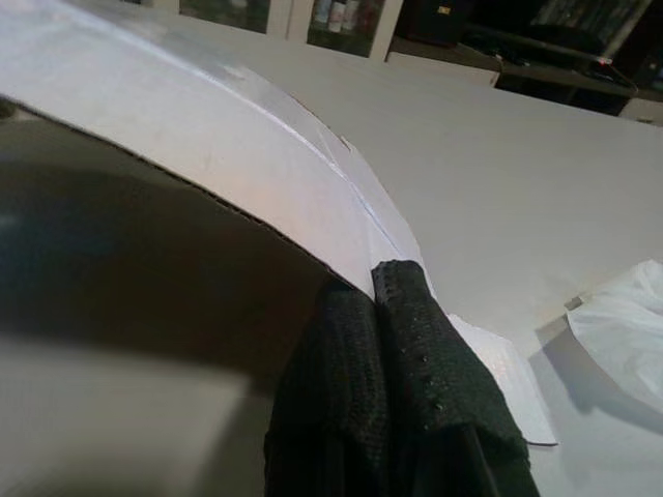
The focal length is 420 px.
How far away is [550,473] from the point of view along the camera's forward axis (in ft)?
0.402

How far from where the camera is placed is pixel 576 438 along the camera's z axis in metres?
0.132

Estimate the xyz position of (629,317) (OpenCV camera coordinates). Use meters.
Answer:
(0.120, 0.029, 0.172)

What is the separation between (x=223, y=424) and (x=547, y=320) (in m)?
0.140

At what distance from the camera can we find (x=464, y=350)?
0.219 feet

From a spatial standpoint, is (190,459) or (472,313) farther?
(472,313)

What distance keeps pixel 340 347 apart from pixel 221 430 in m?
0.054

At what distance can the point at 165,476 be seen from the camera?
91 mm

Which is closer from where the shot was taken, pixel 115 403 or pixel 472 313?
pixel 115 403

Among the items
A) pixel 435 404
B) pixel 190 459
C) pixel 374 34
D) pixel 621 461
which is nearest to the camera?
pixel 435 404

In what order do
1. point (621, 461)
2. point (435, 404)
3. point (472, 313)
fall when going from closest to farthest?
point (435, 404) → point (621, 461) → point (472, 313)

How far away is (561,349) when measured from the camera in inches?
6.45

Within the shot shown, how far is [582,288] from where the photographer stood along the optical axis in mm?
204

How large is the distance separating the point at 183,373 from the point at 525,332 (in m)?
0.130

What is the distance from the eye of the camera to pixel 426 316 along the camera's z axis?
7.0 centimetres

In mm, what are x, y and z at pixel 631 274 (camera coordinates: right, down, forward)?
(141, 14, 200)

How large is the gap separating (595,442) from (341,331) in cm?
11.5

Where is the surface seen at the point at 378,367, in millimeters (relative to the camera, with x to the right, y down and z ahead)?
(7, 18, 64)

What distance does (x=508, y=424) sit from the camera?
0.198 ft

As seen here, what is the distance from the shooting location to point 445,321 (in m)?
0.072

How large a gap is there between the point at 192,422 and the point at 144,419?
1.1cm

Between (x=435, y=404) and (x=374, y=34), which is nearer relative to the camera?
(x=435, y=404)

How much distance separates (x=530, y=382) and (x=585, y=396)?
20 mm
